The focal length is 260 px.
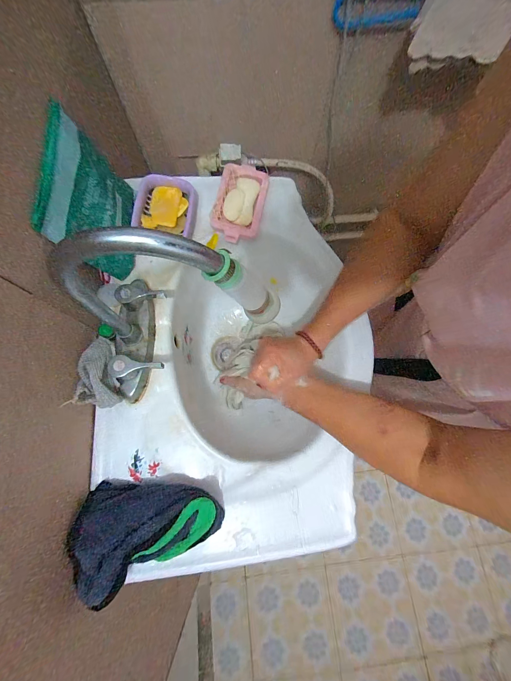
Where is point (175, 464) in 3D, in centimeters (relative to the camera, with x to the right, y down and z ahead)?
(-10.9, 16.8, 35.9)

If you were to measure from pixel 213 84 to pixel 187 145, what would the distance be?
135 mm

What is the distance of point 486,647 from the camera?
899mm

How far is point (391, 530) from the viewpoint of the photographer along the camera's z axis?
993mm

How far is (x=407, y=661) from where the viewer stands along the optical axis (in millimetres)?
892

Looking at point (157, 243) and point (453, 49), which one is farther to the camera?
point (453, 49)

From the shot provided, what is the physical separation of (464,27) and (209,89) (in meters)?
0.427

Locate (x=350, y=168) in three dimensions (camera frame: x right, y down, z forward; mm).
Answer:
(249, -450, 693)

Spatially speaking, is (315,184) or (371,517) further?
(371,517)

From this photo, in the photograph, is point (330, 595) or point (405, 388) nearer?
point (405, 388)

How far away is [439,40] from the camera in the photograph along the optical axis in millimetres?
388

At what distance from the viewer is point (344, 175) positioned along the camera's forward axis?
0.709 m

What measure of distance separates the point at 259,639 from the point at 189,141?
4.991 ft

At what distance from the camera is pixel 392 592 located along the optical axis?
3.222ft

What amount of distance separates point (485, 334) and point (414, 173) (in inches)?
27.80

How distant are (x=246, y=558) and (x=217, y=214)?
505mm

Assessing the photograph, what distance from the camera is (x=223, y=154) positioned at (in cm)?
60.6

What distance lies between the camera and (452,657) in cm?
89.0

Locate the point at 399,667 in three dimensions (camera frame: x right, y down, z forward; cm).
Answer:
(48.2, 109.4, 88.5)

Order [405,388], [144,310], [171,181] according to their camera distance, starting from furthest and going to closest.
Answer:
1. [405,388]
2. [171,181]
3. [144,310]

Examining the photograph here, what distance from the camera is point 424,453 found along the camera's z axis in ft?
0.855

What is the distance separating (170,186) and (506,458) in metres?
0.552

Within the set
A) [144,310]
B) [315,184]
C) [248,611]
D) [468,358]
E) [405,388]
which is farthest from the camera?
[248,611]
